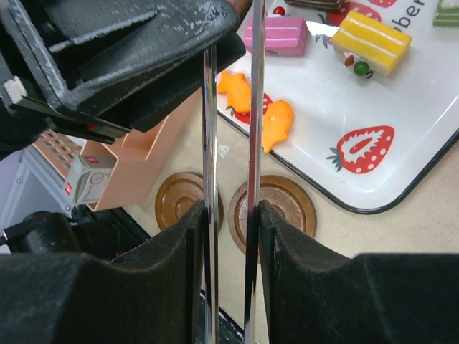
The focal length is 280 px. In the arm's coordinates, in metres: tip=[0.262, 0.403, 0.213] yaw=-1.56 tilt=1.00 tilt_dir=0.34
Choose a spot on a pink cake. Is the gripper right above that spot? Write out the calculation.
Pink cake: pixel (287, 32)
Spot straight below the gripper: (310, 193)
Offset right in the picture ≈ -0.013 m
Offset up in the picture ≈ 0.173 m
Picture right, in the arm's axes = (cos(yaw), sin(yaw)) = (cos(-1.56), sin(-1.56)) = (0.011, -1.000)
Picture up, in the arm's axes = (-sin(yaw), cos(yaw)) = (1.000, 0.011)
Move = offset right * picture right + offset up * picture up = -0.013 * (0.011, -1.000) + 0.173 * (1.000, 0.011) = (0.173, 0.015) m
Target = tip + move = (0.262, 0.403) + (0.173, 0.015) = (0.435, 0.418) m
Length of the move = sqrt(0.173^2 + 0.015^2) = 0.174 m
Lined up (within 0.02 m)? 0.174 >= 0.02, so no
